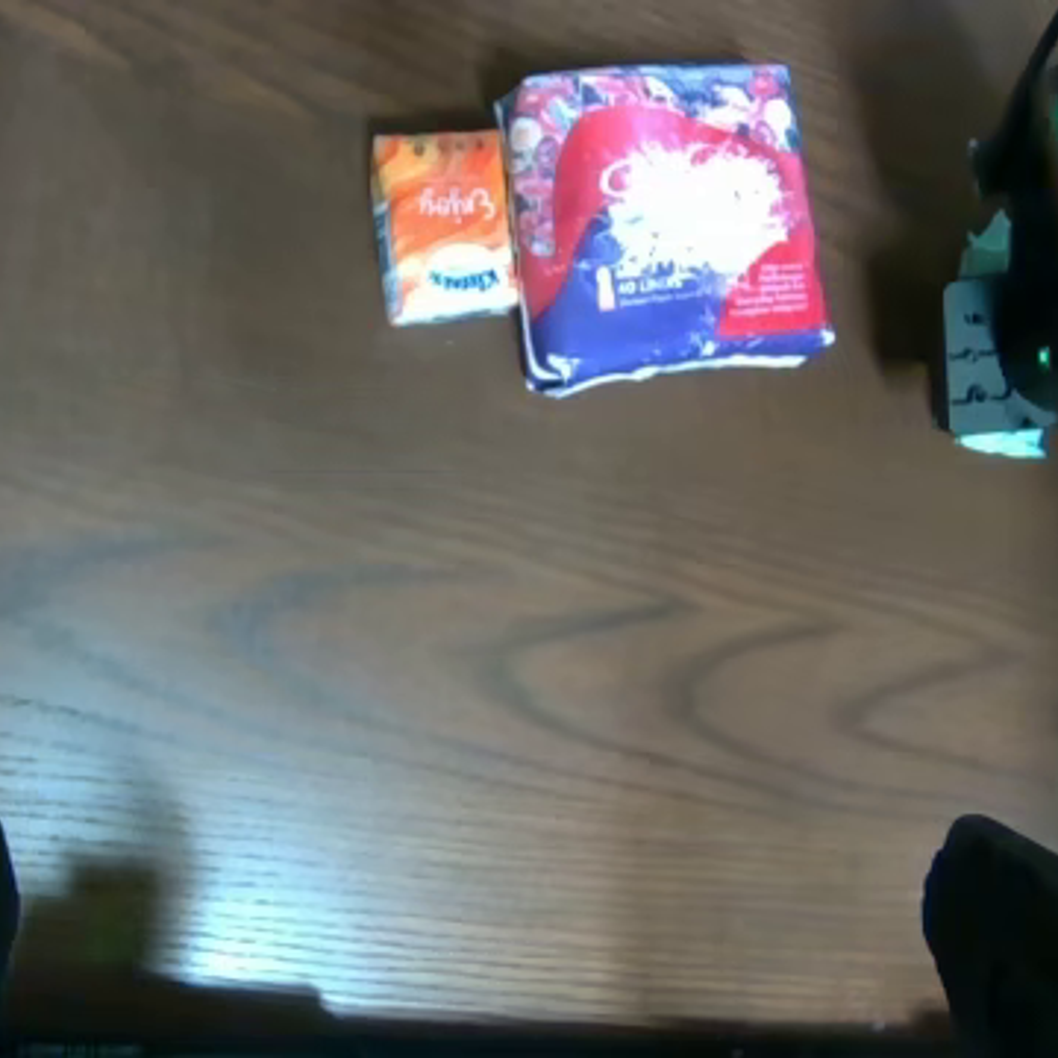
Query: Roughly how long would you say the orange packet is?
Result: 74 millimeters
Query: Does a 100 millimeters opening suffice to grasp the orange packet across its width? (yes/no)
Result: Yes
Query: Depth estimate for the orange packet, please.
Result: 389 millimeters
